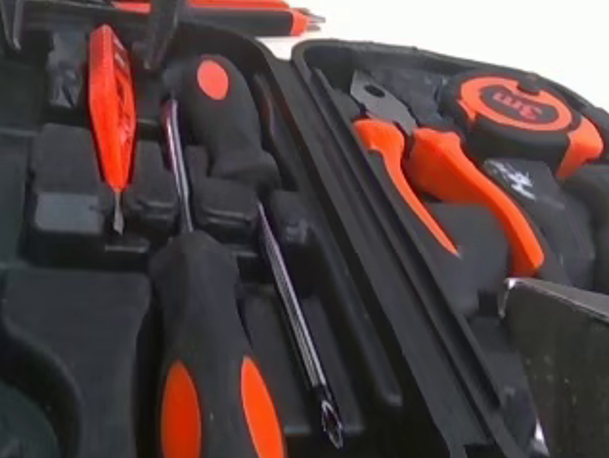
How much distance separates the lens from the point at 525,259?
23.8 centimetres

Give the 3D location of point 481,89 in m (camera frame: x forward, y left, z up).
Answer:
(0.331, -0.074, 0.059)

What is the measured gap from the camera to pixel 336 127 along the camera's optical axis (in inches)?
10.69

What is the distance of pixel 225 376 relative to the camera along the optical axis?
159 mm

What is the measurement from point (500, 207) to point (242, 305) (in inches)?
4.05

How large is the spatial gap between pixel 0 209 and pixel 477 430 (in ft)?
0.46

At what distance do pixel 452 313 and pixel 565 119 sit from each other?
158 millimetres

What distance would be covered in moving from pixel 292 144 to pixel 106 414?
0.13 m

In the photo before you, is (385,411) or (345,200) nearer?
(385,411)

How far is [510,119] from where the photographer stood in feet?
1.02

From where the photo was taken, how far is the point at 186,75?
0.28m

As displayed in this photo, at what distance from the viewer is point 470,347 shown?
0.610 ft

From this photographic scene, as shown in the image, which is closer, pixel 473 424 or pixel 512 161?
pixel 473 424

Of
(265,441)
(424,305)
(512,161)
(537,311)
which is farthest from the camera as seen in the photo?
(512,161)

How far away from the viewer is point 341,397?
18.1 centimetres

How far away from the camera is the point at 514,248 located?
0.800 ft

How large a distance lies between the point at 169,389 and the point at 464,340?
0.240 feet

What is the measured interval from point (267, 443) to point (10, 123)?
0.16m

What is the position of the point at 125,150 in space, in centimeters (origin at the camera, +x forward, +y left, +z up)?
(23.2, 5.7, 2.5)

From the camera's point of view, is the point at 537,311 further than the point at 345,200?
No

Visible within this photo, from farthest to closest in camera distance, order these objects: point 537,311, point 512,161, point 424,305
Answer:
point 512,161, point 424,305, point 537,311

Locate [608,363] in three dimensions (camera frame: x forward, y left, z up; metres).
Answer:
(0.082, -0.031, -0.014)

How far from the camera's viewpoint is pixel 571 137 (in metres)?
0.31
